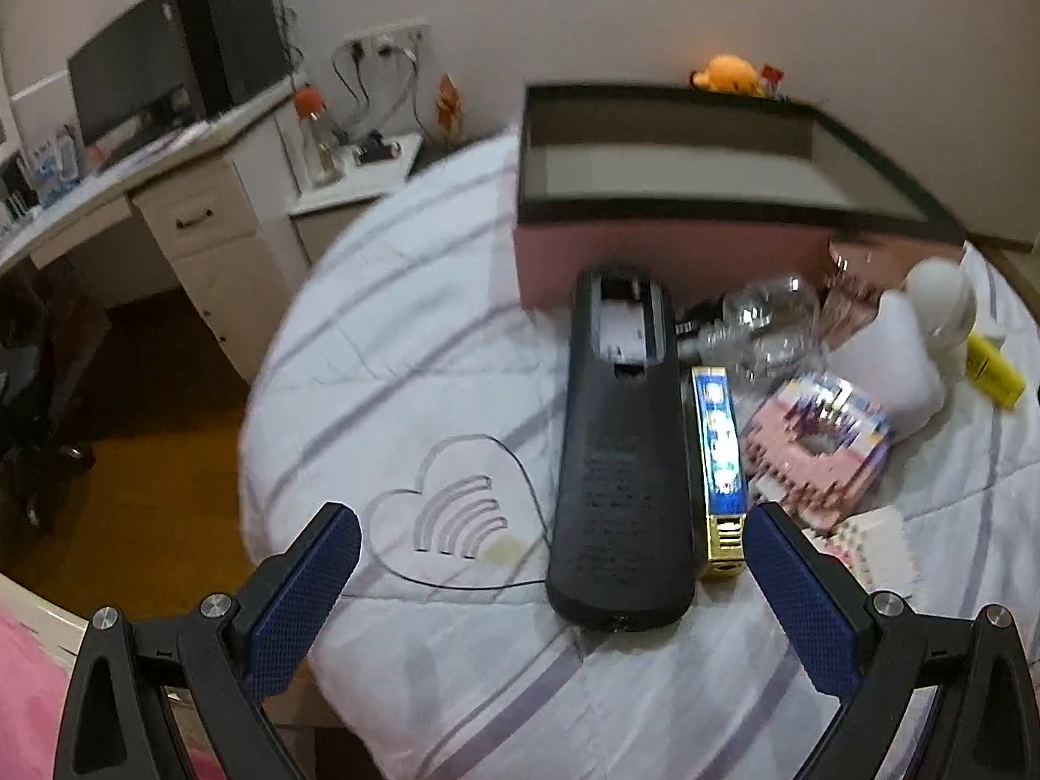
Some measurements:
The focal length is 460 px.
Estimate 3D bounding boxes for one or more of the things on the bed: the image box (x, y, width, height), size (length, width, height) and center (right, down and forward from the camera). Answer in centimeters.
black remote control: [547, 270, 149, 360]; [13.5, 4.1, 2.6]; [3.6, 1.4, 15.7] cm

